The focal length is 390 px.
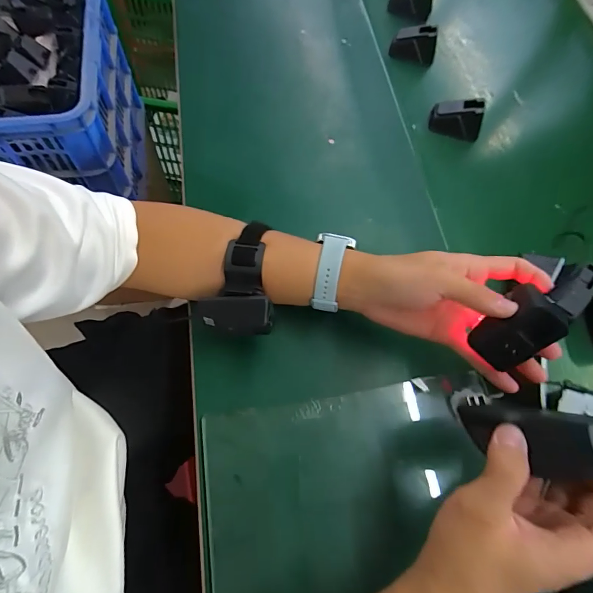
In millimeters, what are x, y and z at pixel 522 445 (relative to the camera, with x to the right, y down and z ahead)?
(137, 90, 234)

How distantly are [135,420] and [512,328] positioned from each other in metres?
0.439

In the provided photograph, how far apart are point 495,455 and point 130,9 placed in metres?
1.554

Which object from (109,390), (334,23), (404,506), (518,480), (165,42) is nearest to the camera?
(518,480)

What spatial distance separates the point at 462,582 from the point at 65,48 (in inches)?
35.57

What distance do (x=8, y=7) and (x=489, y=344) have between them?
94.7 centimetres

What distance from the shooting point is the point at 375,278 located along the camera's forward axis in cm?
33.3

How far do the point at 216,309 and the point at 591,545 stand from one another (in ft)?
1.004

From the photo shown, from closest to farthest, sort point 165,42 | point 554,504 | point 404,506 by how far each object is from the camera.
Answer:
point 554,504, point 404,506, point 165,42

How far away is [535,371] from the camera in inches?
12.19

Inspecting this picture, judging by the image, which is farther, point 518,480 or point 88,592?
point 88,592

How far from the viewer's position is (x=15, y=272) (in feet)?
0.866

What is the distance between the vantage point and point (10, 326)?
279mm

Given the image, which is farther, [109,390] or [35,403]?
[109,390]

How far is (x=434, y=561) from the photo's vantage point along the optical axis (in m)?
0.242

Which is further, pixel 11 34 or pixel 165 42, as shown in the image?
pixel 165 42

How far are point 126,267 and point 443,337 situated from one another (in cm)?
29.2

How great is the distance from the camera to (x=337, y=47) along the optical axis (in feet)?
1.922

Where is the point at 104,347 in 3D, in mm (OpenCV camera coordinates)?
(-248, 65, 499)

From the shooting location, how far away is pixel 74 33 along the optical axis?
27.22 inches

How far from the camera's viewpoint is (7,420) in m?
0.288

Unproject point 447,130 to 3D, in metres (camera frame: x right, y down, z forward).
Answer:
(0.208, -0.228, 0.532)

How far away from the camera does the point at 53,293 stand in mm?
297
